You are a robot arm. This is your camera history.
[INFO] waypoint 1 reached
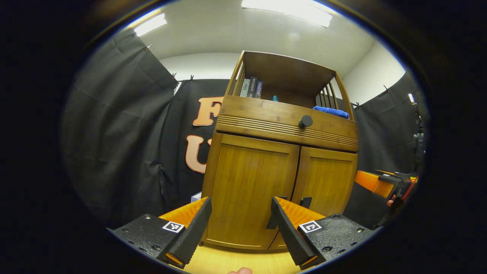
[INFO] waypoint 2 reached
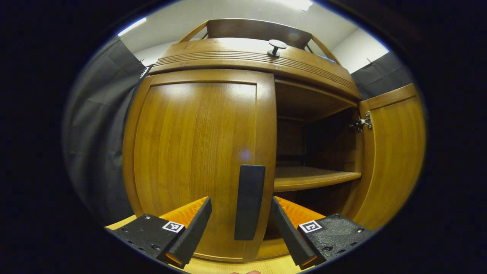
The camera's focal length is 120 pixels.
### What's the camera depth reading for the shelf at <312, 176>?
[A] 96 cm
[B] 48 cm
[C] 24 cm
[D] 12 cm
[C]

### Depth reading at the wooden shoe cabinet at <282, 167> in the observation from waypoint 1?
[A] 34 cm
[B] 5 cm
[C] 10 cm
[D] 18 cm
[A]

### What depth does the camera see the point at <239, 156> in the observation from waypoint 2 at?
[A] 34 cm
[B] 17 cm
[B]

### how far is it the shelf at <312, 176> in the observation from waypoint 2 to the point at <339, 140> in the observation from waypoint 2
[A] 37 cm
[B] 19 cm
[B]

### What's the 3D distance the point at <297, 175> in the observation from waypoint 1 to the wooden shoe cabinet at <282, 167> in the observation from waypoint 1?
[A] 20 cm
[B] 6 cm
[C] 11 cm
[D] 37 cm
[B]

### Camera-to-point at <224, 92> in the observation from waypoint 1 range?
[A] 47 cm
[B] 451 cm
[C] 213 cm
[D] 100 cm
[D]

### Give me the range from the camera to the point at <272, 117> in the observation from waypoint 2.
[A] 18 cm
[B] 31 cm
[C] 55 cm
[A]

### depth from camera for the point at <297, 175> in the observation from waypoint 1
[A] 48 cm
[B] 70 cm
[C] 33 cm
[C]

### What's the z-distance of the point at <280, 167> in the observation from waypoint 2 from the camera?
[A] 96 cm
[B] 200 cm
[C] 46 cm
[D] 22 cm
[C]

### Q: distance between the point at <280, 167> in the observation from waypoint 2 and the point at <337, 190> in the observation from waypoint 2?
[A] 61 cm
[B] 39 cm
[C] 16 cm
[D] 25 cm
[D]

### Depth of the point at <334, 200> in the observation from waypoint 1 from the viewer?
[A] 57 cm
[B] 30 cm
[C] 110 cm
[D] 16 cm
[B]

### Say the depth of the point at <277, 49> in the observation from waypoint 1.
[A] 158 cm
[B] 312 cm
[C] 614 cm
[A]

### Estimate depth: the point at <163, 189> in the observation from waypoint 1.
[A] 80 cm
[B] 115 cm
[A]

